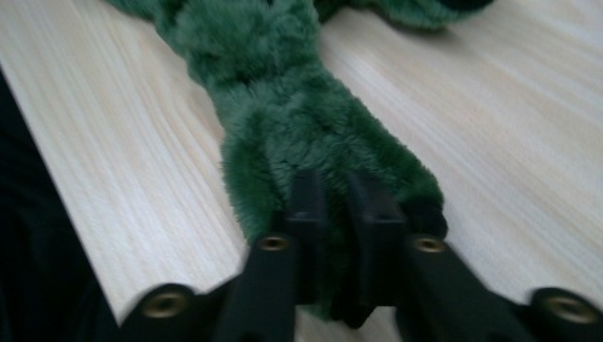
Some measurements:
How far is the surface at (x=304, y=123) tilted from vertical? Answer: 71°
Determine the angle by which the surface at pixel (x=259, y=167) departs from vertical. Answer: 83°
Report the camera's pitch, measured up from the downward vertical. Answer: 23°
